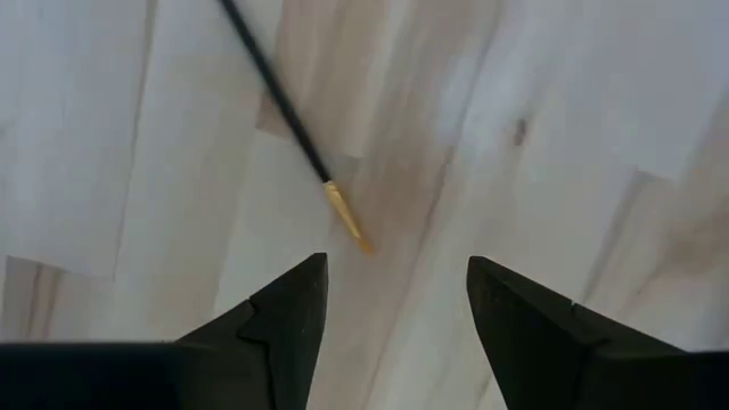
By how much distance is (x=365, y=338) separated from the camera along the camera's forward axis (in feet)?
0.548

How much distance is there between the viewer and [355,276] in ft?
0.524

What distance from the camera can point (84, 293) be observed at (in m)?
0.159

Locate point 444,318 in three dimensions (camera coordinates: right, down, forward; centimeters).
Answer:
(3.6, 4.9, 16.5)

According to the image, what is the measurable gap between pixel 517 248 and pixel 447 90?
0.240 ft

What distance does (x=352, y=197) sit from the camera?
0.497 feet

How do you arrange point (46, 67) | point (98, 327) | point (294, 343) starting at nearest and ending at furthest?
point (294, 343) < point (46, 67) < point (98, 327)

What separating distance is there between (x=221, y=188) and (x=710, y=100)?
19.8 centimetres

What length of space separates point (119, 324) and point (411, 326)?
0.129 meters

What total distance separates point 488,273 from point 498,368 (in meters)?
0.022

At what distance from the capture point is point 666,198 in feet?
0.510

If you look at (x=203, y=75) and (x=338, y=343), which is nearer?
(x=203, y=75)

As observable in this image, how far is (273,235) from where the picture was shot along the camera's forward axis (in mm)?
154

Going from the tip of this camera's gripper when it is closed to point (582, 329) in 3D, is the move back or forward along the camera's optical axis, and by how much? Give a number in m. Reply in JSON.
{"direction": "back", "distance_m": 0.046}

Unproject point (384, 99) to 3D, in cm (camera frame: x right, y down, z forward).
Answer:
(0.7, -4.2, 14.3)

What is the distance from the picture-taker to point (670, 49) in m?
0.142

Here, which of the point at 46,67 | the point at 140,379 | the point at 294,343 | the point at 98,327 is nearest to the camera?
the point at 140,379

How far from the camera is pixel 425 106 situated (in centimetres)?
14.4

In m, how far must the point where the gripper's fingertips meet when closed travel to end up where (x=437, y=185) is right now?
0.054

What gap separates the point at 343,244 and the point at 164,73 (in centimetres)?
9.5

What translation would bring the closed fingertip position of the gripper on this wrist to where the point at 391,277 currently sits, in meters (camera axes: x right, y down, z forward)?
(0.001, 0.011, 0.051)

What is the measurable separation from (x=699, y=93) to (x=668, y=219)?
0.168 ft

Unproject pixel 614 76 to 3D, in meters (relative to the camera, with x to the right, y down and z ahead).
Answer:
(0.097, -0.051, 0.143)

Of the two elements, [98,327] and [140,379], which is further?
[98,327]

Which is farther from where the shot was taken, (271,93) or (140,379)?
(271,93)

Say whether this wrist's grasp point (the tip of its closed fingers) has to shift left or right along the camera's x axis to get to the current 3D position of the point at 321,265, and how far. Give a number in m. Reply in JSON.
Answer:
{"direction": "left", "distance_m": 0.022}

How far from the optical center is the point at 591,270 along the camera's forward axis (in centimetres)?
16.2
